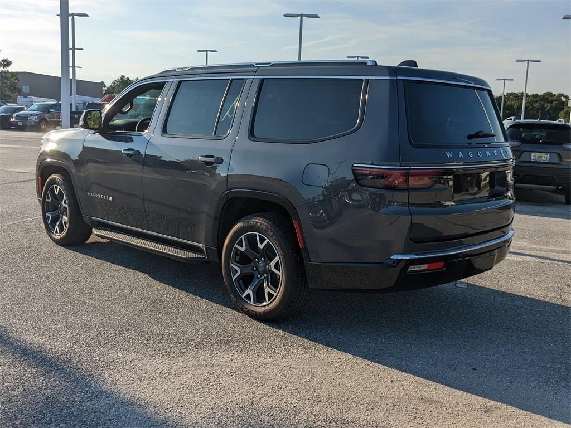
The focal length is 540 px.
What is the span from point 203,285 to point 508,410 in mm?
2802

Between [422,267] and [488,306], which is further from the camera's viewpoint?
[488,306]

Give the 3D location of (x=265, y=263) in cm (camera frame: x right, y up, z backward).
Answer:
(-15, -37, -401)

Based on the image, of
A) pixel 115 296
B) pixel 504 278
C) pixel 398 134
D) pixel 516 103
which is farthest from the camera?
pixel 516 103

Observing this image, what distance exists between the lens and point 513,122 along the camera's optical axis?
10430 mm

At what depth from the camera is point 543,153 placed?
10031 mm

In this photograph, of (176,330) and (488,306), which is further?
(488,306)

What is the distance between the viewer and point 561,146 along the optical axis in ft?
32.9

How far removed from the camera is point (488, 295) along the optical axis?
4.86 m

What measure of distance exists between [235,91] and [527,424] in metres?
3.07

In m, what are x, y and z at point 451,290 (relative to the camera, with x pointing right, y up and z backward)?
(1.55, -0.71, -5.00)

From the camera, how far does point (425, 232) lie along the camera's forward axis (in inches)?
136

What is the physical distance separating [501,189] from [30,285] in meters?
4.02

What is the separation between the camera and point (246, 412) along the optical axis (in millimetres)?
2871

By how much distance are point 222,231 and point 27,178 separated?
8.88m

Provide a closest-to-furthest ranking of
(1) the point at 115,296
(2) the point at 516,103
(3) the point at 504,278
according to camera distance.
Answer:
(1) the point at 115,296 → (3) the point at 504,278 → (2) the point at 516,103

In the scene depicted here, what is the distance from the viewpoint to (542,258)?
6203mm

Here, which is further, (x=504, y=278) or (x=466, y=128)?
(x=504, y=278)

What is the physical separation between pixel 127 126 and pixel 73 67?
38042mm

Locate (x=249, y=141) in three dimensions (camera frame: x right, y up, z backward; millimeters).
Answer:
(-271, 549, -4047)

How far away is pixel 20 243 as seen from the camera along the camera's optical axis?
240 inches

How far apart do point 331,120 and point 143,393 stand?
2090 millimetres

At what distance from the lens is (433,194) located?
344cm
